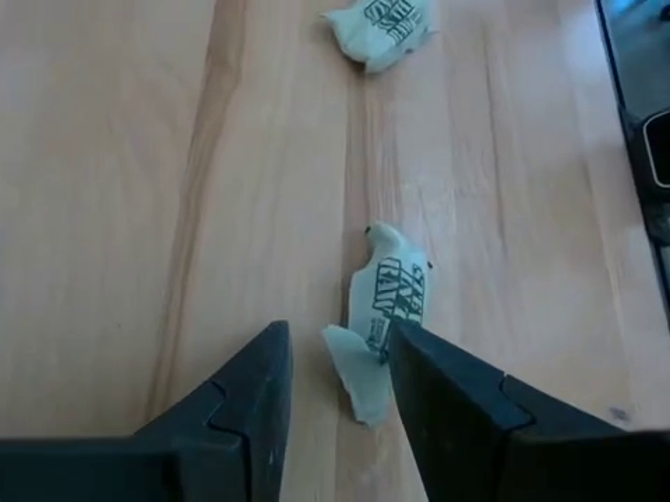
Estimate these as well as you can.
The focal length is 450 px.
Q: Estimate how far from the lens the spot at column 279, row 243 is. Answer in a sentence.
A: Its depth is about 0.116 m.
Q: Answer this for the image: the spot at column 179, row 183 closer to the camera than the spot at column 412, row 82? True or false?
A: True
Q: Say how far the spot at column 412, row 82 is from the spot at column 445, row 349. Tell me briefly.
A: About 0.109 m apart.
Q: Depth reading at the spot at column 124, row 292? Tell me briefly.
A: Somewhere near 0.091 m.
Q: What's the distance between the spot at column 97, row 142 and the spot at column 124, row 292? Tell me briefly.
A: Roughly 0.035 m.
Q: distance from the spot at column 279, row 243 to the spot at column 179, row 183? Tell me briefly.
A: Straight line: 0.029 m.
